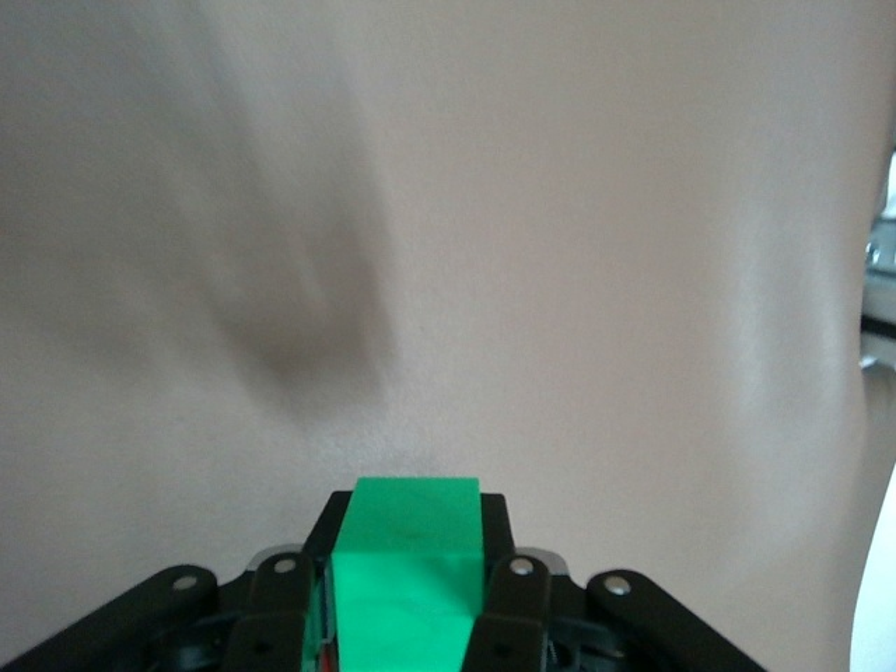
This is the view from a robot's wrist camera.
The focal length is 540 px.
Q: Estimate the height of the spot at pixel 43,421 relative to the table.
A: Approximately 0.0cm
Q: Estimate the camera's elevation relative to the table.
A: Approximately 19.0cm
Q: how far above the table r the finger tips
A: Approximately 6.1cm
